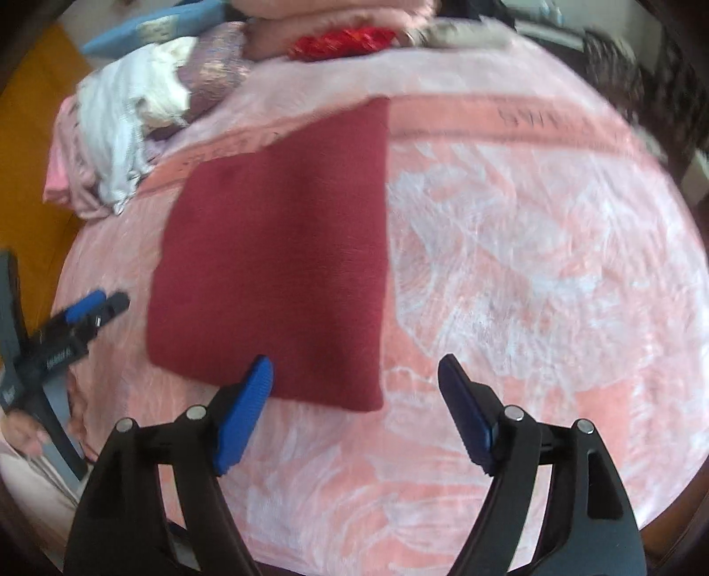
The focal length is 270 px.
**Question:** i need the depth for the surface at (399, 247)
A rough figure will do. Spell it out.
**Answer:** Two hundred forty-four millimetres

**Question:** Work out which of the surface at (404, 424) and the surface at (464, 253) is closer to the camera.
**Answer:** The surface at (404, 424)

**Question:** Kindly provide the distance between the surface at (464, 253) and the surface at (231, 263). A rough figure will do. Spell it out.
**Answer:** Two hundred five millimetres

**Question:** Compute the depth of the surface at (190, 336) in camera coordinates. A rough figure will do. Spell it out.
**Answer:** Two hundred seven millimetres

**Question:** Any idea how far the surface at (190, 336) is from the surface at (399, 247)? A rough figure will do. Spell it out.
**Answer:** Two hundred five millimetres

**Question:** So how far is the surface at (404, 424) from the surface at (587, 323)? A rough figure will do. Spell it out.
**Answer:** One hundred eighty-three millimetres

